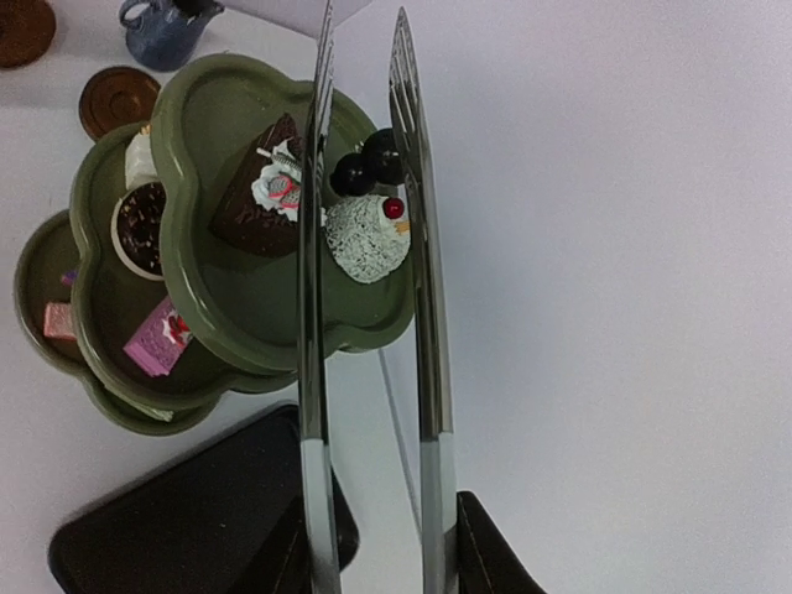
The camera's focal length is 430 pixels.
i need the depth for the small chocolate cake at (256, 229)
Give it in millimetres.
About 199 mm
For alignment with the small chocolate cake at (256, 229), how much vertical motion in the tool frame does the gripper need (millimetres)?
30 mm up
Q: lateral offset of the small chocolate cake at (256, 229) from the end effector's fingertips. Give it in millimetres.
61 mm left
